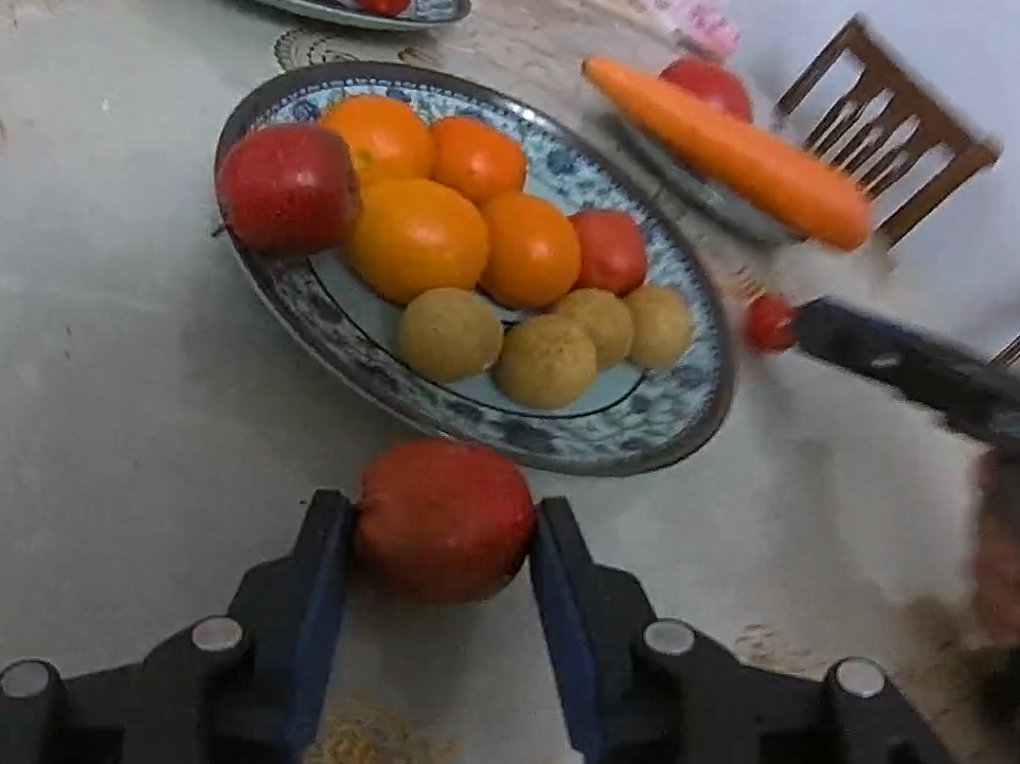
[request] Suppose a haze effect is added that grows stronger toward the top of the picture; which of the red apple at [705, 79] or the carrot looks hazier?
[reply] the red apple
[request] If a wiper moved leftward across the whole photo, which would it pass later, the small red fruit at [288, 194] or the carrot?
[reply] the small red fruit
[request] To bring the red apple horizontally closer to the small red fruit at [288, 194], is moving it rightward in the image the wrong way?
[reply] yes
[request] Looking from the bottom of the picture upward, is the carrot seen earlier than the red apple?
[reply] yes
